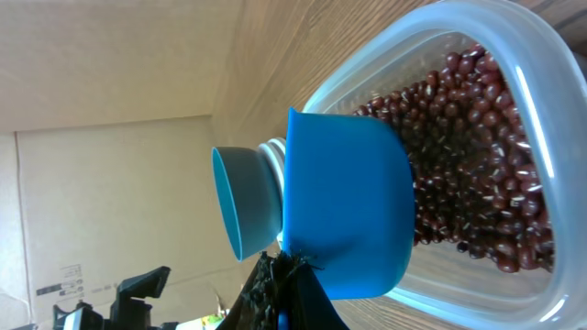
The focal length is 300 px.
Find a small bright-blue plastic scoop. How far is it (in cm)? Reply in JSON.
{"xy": [349, 206], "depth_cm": 10.4}
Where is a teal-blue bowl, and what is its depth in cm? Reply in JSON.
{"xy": [248, 191], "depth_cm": 36.2}
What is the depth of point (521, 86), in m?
0.074
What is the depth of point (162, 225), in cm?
107.5
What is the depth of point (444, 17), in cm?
9.2
